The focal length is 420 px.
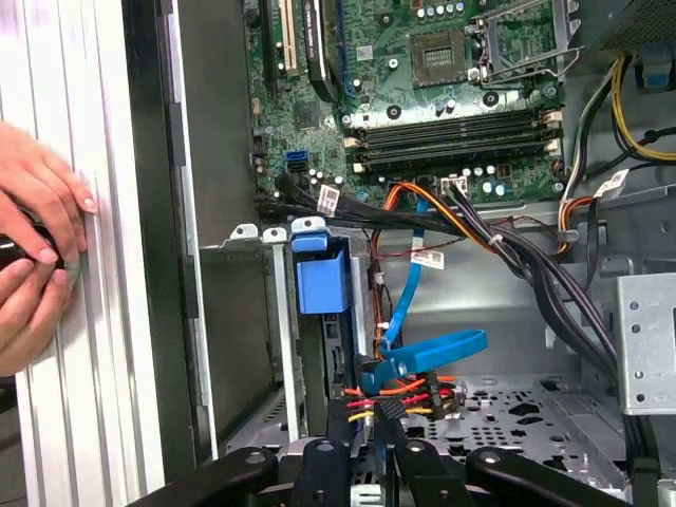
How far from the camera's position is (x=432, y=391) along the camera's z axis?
211 millimetres

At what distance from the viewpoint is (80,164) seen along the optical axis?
16.35 inches

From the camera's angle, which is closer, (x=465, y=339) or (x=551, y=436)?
(x=465, y=339)

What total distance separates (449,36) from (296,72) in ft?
0.410

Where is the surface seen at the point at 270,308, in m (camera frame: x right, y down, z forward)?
(-0.058, 0.046, 0.377)

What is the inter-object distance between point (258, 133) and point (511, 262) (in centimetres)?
22.7

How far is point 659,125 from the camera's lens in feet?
1.025

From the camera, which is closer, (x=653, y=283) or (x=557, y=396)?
(x=653, y=283)

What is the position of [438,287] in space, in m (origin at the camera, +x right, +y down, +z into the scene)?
(0.087, 0.025, 0.353)

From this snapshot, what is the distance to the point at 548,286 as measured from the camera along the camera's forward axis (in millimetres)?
237

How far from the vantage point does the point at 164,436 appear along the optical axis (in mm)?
209

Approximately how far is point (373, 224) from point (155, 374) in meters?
0.161

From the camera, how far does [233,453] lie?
0.354 feet

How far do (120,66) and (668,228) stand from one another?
455 mm

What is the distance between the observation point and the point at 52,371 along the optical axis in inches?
16.81

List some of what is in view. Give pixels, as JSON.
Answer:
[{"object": "blue data cable", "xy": [433, 350]}]

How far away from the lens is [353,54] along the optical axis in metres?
0.343

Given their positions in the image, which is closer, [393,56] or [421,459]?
[421,459]
